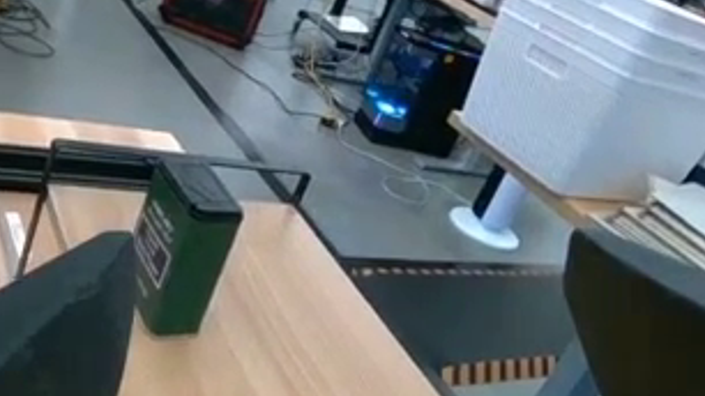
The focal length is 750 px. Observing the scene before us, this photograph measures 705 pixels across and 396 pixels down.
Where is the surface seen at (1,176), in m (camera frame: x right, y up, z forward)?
(-0.346, 0.021, 0.703)

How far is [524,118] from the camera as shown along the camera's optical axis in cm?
128.6

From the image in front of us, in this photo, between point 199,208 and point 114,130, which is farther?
point 114,130

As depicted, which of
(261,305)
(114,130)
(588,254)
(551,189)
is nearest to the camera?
(588,254)

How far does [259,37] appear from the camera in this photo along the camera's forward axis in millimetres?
4218

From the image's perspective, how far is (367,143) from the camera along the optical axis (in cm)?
343.9

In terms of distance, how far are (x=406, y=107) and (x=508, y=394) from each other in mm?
1653

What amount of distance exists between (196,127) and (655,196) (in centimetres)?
198.6

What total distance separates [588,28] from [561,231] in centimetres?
237.7

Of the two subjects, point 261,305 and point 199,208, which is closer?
point 199,208

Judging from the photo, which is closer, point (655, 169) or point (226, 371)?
point (226, 371)

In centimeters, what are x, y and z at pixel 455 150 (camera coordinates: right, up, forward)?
(49.6, 24.1, 376.1)

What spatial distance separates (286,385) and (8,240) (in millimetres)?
365

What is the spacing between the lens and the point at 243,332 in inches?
17.10

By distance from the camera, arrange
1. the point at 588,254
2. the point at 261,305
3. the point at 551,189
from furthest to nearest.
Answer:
the point at 551,189
the point at 261,305
the point at 588,254

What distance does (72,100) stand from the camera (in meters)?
2.61

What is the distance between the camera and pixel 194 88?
125.28 inches

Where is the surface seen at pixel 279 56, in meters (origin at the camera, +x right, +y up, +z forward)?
(-0.409, 0.787, 4.070)

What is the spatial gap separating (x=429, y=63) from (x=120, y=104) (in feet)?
4.68

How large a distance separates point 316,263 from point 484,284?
2227 mm

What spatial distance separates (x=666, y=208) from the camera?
1.17m

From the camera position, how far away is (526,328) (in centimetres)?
253.8

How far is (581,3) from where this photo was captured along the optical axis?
1.17m
